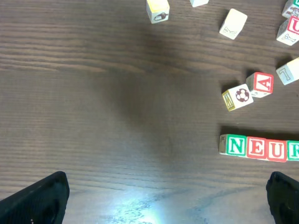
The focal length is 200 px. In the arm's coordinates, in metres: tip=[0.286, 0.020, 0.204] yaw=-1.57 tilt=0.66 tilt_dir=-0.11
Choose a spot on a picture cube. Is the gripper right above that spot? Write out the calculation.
Picture cube: at (237, 98)
Going straight down, the gripper lands at: (153, 162)
Error right in the image ≈ 0.121 m
Error up in the image ≈ 0.094 m
Image right, in the arm's axes = (cos(yaw), sin(yaw)) = (cos(-1.57), sin(-1.57)) = (0.001, -1.000)
Image up, in the arm's axes = (-sin(yaw), cos(yaw)) = (1.000, 0.001)
Move = error right * image right + error up * image up = 0.121 * (0.001, -1.000) + 0.094 * (1.000, 0.001) = (0.094, -0.121) m
Target = tip + move = (0.286, 0.020) + (0.094, -0.121) = (0.380, -0.101) m
Distance to move = sqrt(0.094^2 + (-0.121)^2) = 0.153 m
Lined up (within 0.02 m)? 0.153 >= 0.02, so no
